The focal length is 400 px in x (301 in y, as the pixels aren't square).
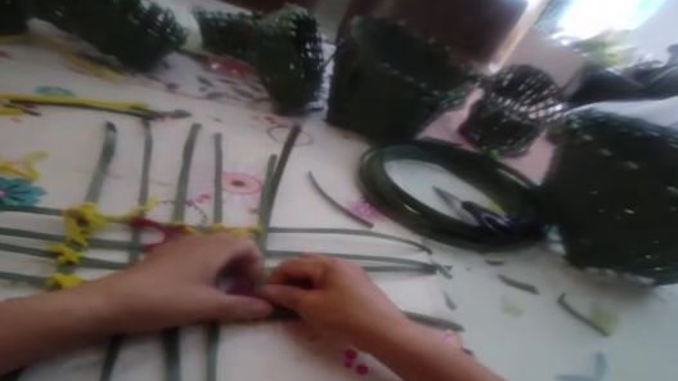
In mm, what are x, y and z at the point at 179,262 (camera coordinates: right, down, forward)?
(-105, 62, 262)

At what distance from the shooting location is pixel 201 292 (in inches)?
10.11

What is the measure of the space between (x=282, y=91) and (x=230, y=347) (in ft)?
1.720

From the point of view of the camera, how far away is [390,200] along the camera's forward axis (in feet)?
1.624

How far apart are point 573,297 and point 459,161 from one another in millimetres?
319

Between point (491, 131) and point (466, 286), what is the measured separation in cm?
49.8

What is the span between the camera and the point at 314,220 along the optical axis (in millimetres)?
433

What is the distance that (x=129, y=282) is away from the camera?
9.24 inches

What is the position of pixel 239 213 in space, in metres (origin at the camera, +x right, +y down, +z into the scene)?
(-0.099, 0.031, 0.414)

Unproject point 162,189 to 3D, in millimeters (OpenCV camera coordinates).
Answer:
(-176, 1, 421)

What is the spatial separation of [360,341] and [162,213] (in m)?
0.255

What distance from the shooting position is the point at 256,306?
28.6cm

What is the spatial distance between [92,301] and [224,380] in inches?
4.12

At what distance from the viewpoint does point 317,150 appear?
0.595m

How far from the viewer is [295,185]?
0.497 m

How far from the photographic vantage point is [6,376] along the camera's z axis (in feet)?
0.680

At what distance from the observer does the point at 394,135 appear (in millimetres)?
648
